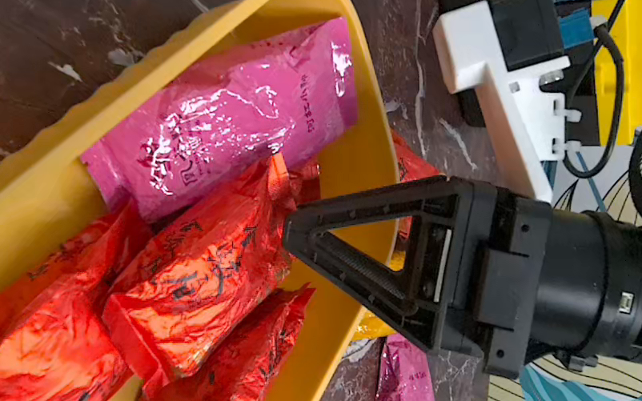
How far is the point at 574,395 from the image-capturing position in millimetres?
727

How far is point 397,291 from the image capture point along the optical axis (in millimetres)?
230

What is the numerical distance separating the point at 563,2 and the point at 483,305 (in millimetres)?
336

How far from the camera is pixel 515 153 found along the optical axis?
0.755ft

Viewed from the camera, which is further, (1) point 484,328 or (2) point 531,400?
(2) point 531,400

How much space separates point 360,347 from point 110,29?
0.29m

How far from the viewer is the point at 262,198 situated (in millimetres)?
229

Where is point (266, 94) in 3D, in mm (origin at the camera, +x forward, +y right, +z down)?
(235, -24, -44)

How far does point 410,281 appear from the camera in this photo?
9.09 inches

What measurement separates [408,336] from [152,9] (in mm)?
178

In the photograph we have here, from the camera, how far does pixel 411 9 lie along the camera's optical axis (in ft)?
1.55

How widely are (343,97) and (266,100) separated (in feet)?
0.16

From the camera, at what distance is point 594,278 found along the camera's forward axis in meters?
0.23

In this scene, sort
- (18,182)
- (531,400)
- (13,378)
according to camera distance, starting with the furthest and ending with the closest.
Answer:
(531,400) > (13,378) > (18,182)

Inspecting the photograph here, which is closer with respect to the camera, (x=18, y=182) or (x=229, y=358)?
(x=18, y=182)

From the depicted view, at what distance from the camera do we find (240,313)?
0.765ft

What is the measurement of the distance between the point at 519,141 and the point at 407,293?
7.5cm

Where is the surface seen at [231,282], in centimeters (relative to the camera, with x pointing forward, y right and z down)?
(22.0, -3.7, 3.1)

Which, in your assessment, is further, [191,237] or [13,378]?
[191,237]

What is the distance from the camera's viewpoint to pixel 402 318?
22.4 cm

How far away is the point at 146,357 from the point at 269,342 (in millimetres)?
54

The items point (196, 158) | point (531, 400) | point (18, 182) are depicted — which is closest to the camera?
point (18, 182)

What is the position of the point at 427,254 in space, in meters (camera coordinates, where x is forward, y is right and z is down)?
(0.223, 0.043, 0.020)
